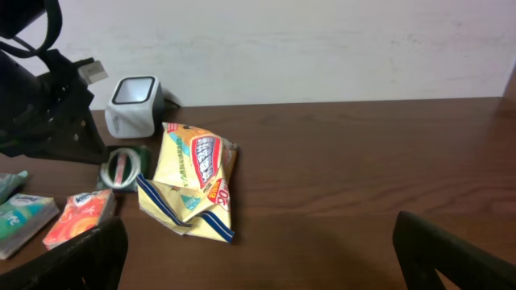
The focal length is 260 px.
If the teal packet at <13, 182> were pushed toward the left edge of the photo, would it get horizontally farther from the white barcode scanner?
yes
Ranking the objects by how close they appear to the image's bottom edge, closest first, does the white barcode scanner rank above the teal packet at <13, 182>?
no
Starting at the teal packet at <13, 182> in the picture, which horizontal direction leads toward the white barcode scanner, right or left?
right
